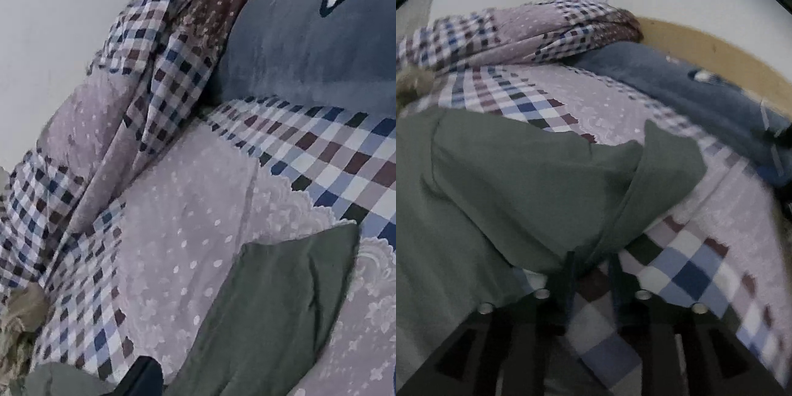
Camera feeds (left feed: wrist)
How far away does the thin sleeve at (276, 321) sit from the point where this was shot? Maybe 9.1 in.
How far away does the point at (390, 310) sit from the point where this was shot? Maybe 6.5 in.
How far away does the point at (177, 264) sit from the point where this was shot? Maybe 15.1 in.
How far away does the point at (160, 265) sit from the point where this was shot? Maybe 16.0 in.
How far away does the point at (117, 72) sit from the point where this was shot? Maybe 27.9 in.
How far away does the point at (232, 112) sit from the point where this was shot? Maybe 27.6 in.
